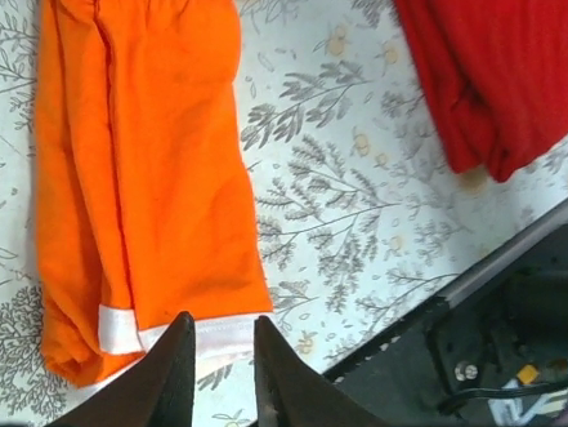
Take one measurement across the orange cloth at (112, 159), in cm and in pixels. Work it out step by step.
Real size ~ 9.8 cm
Opposite edges: (36, 165), (239, 151)
Size in pixels = sqrt((239 - 36)**2 + (165 - 151)**2) = 203 px
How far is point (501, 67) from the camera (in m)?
0.37
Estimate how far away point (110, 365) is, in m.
0.24
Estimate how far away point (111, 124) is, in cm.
23.9
